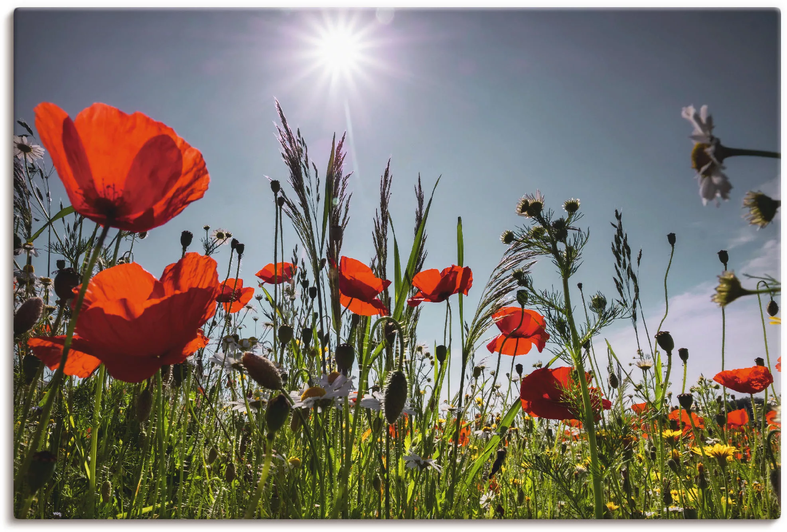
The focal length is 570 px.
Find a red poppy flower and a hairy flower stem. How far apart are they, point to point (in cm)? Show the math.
Red poppy flower: at (143, 317), depth ≈ 20.8 cm
Hairy flower stem: at (60, 366), depth ≈ 19.0 cm
Difference in the image plane ≈ 2.5 cm
Depth difference = 20.8 − 19.0 = 1.8 cm
Distance = √(difference in the image plane² + depth difference²) = √(2.5² + 1.8²) = 3.1 cm
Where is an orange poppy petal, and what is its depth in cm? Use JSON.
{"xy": [56, 353], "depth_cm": 21.8}
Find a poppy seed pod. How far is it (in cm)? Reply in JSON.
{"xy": [394, 396], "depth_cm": 23.8}
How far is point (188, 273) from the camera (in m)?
0.238
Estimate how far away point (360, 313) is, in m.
0.328
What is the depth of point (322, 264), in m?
0.299
